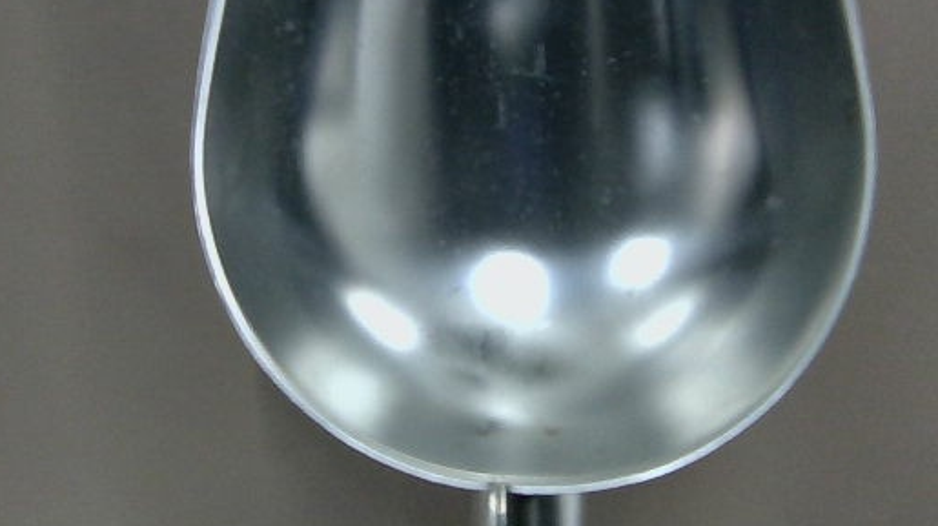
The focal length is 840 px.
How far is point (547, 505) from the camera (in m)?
0.134
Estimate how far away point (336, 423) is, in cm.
14.1
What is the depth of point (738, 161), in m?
0.158
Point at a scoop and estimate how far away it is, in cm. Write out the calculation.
Location: (532, 150)
Edges: (195, 182), (871, 182)
Span in the image = 871 - 195 = 676 px
Physical span ~ 12.7 cm
Distance = focal length * physical span / span in the image = 840 * 12.7 / 676 = 15.8 cm
